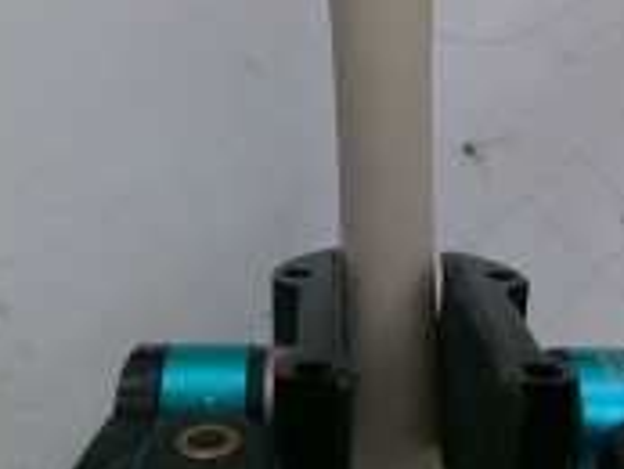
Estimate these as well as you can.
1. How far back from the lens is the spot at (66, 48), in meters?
0.199 meters
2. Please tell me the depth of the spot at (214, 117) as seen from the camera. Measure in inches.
7.6 inches
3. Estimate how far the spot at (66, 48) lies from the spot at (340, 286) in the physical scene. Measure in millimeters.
136 millimeters
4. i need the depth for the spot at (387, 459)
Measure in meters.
0.092 meters
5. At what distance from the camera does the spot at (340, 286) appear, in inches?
3.6 inches
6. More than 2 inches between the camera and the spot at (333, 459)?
yep
